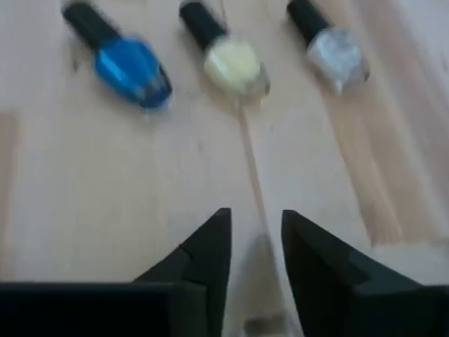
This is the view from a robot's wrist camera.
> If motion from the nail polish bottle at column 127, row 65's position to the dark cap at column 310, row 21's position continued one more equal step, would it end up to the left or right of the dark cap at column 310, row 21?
right
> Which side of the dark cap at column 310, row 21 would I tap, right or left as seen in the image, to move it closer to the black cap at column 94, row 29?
right
